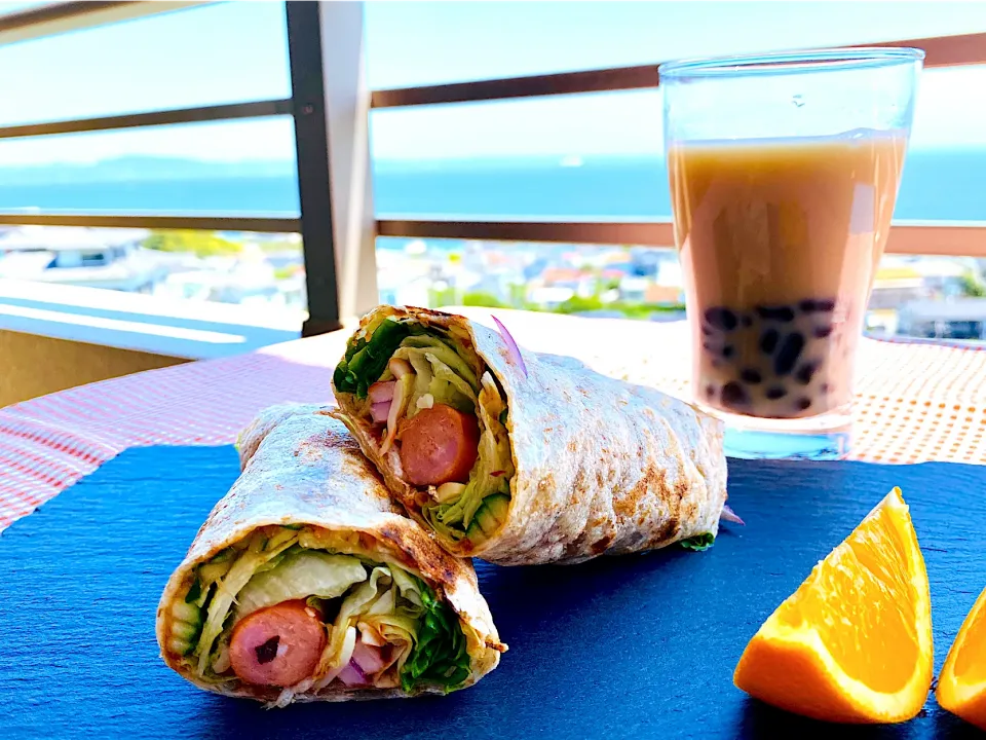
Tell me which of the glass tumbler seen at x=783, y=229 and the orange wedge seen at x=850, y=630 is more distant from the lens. The glass tumbler
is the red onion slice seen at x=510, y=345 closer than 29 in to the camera Yes
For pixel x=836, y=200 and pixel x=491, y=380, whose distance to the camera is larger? Pixel x=836, y=200
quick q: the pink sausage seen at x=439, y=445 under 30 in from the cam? Yes
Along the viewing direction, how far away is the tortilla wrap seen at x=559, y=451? 14.0 in
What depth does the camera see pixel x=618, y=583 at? 14.6 in
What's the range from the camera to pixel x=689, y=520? 15.3 in
